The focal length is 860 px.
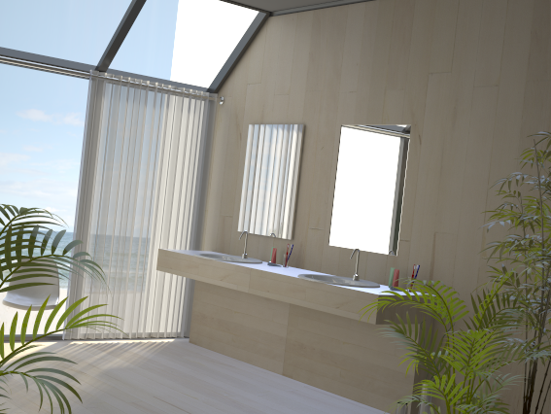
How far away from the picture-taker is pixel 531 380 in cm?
419

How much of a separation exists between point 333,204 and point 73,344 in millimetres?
2262

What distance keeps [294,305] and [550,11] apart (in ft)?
8.62

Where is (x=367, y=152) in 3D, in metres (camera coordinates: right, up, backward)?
(0.63, 0.38, -5.97)

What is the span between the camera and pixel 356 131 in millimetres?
6076

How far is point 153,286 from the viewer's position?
7004 mm

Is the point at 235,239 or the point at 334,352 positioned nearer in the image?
the point at 334,352

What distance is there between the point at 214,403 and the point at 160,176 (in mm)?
2344

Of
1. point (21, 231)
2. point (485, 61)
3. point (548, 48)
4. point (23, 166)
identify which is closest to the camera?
point (21, 231)

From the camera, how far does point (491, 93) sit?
5.23m

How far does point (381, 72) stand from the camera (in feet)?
19.5

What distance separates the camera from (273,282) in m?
5.81

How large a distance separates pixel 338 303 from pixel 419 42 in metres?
1.80

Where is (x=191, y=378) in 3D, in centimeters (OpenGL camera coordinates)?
(-57, -116, -581)

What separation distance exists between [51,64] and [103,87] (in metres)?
0.43

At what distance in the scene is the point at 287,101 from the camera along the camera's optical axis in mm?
6661

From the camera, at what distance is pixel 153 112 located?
270 inches

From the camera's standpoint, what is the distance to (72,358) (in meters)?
6.02

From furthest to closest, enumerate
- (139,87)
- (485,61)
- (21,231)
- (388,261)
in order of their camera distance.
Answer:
(139,87)
(388,261)
(485,61)
(21,231)

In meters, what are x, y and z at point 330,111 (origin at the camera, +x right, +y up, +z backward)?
(0.40, 0.70, -6.28)

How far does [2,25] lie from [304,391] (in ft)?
40.8

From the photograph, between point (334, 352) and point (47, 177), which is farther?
point (47, 177)
